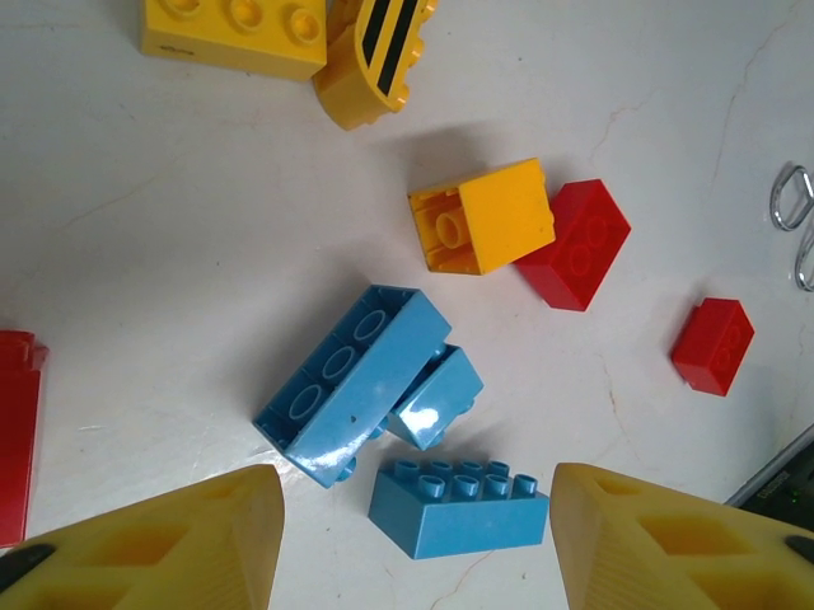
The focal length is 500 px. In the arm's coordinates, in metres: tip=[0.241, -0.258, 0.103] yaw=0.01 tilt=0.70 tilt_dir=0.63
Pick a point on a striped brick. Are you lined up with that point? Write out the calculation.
Striped brick: at (375, 51)
Where the gripper would land if it went straight down: (291, 412)
Gap right in the picture ≈ 0.023 m
Gap up in the picture ≈ 0.103 m
Picture right, in the arm's axes = (cos(yaw), sin(yaw)) = (cos(0.01), sin(0.01)) = (1.000, 0.010)
Picture up, in the arm's axes = (-sin(yaw), cos(yaw)) = (-0.010, 1.000)
Move = gap right × picture right + gap up × picture up = 0.023 × (1.000, 0.010) + 0.103 × (-0.010, 1.000) = (0.022, 0.103) m
New position = tip + move = (0.241, -0.258) + (0.022, 0.103) = (0.263, -0.155) m
Distance to move = √(0.022² + 0.103²) = 0.105 m
Lined up (within 0.02 m)? 0.105 ≥ 0.02, so no
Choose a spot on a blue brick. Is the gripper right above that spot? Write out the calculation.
Blue brick: at (461, 506)
Where the gripper would land if it went straight down: (291, 412)
Gap right in the picture ≈ 0.057 m
Gap up in the picture ≈ -0.042 m
Picture right, in the arm's axes = (cos(yaw), sin(yaw)) = (cos(0.01), sin(0.01)) = (1.000, 0.010)
Picture up, in the arm's axes = (-sin(yaw), cos(yaw)) = (-0.010, 1.000)
Move = gap right × picture right + gap up × picture up = 0.057 × (1.000, 0.010) + (-0.042) × (-0.010, 1.000) = (0.057, -0.041) m
New position = tip + move = (0.241, -0.258) + (0.057, -0.041) = (0.298, -0.299) m
Distance to move = √(0.057² + (-0.041)²) = 0.070 m
Lined up (within 0.02 m)? 0.070 ≥ 0.02, so no
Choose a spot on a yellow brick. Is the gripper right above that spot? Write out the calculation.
Yellow brick: at (483, 216)
Where the gripper would land if it went straight down: (291, 412)
Gap right in the picture ≈ 0.065 m
Gap up in the picture ≈ 0.058 m
Picture right, in the arm's axes = (cos(yaw), sin(yaw)) = (cos(0.01), sin(0.01)) = (1.000, 0.010)
Picture up, in the arm's axes = (-sin(yaw), cos(yaw)) = (-0.010, 1.000)
Move = gap right × picture right + gap up × picture up = 0.065 × (1.000, 0.010) + 0.058 × (-0.010, 1.000) = (0.064, 0.059) m
New position = tip + move = (0.241, -0.258) + (0.064, 0.059) = (0.305, -0.199) m
Distance to move = √(0.064² + 0.059²) = 0.087 m
Lined up (within 0.02 m)? 0.087 ≥ 0.02, so no
